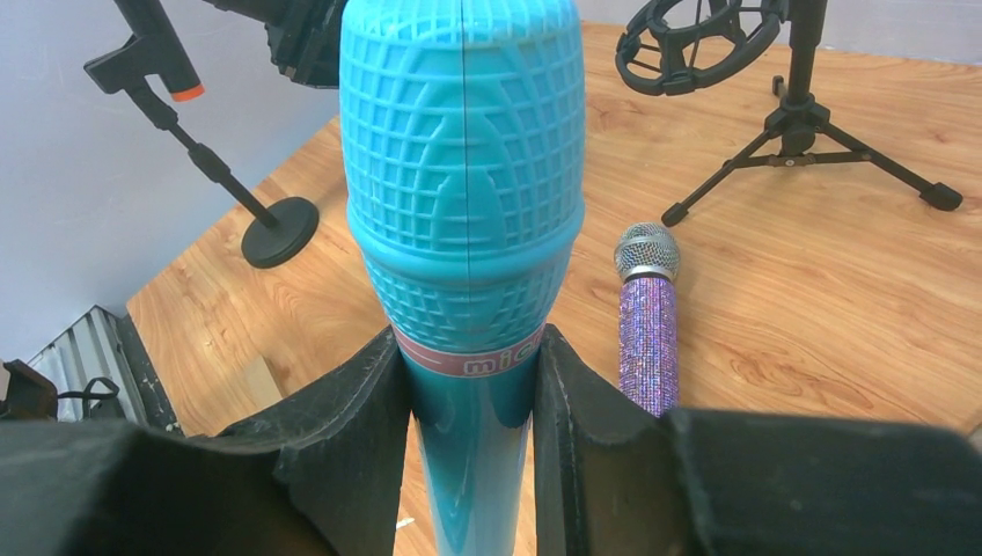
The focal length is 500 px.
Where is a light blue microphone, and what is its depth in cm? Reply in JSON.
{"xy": [464, 103], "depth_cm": 6.7}
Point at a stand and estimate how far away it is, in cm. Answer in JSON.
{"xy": [799, 118], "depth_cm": 36.9}
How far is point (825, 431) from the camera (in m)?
0.033
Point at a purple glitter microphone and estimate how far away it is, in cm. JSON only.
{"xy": [645, 254], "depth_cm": 37.5}
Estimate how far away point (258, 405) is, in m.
0.478
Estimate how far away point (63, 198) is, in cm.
63.2
